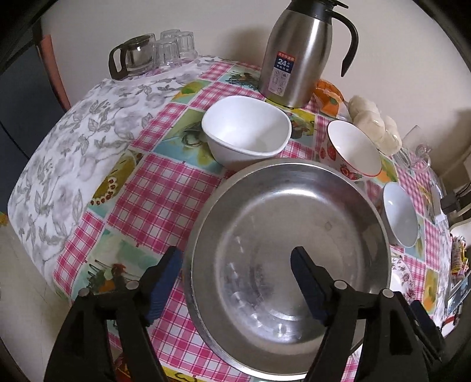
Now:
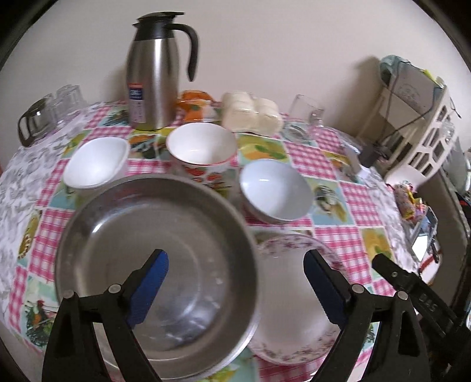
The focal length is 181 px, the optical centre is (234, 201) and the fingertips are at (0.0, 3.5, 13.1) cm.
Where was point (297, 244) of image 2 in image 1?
[396, 266]
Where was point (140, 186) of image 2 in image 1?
[308, 173]
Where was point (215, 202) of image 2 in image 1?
[373, 216]
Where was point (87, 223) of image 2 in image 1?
[241, 194]
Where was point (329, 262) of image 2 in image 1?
[407, 289]
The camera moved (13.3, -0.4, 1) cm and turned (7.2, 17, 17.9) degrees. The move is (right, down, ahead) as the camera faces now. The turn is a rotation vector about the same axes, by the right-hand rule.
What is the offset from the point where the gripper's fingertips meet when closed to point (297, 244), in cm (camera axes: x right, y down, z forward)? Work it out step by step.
Match in image 1: (396, 266)
Lens distortion: too large to triangulate
Depth by eye ≈ 24.3 cm
Right of the camera ≈ 9.0 cm
Down from the camera ≈ 6.1 cm
From the fingertips = (right, down, depth) - fingertips = (9.0, 6.1, 24.3) - (0.0, 3.5, 13.1) = (9.0, 2.6, 11.2) cm
Would the fingertips close on that exact spot? no
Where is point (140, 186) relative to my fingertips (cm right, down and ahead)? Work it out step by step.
Match in image 1: (308, 173)
Lens distortion: too large to triangulate
Depth by eye ≈ 20.1 cm
Right of the camera ≈ -11.6 cm
Down from the camera ≈ -1.9 cm
From the fingertips = (right, down, depth) - fingertips = (-11.6, -1.9, 20.1) - (0.0, 3.5, 13.1) = (-11.6, -5.4, 7.0) cm
Would the fingertips close on that exact spot? no
